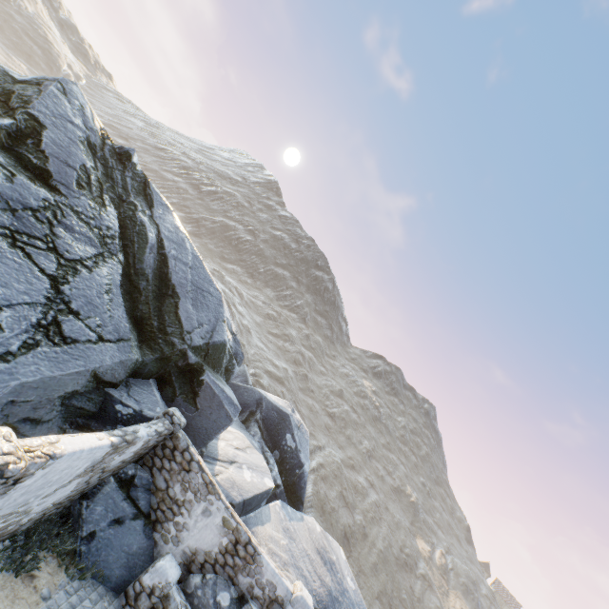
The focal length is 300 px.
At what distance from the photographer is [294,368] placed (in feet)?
183

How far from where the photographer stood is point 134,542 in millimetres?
8289

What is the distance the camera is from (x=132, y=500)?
8.58 metres

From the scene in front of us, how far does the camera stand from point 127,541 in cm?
816

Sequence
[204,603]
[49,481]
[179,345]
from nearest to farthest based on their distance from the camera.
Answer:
[49,481]
[204,603]
[179,345]

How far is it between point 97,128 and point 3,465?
12.7 meters

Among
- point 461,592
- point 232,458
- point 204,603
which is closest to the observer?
point 204,603

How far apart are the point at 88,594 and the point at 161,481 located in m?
2.56

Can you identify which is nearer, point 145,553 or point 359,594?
point 145,553

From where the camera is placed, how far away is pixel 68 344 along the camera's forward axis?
25.0ft

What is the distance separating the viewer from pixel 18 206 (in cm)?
796

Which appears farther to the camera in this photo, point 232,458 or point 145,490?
point 232,458

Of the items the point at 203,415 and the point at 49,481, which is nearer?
the point at 49,481

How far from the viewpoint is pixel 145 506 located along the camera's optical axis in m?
8.72

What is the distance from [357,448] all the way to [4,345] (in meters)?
56.9

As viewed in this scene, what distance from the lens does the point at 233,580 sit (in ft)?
28.1

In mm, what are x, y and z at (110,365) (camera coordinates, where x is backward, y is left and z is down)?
(-8508, 5410, 1715)

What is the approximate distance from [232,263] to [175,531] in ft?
232

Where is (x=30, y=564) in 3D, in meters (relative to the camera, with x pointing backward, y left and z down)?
(-6.45, 5.79, 5.51)

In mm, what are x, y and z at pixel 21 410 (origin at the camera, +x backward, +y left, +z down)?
(-6875, 6392, 2396)

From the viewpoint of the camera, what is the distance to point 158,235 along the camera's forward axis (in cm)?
1238

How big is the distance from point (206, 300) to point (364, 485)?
44257 mm

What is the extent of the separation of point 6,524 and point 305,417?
42613mm
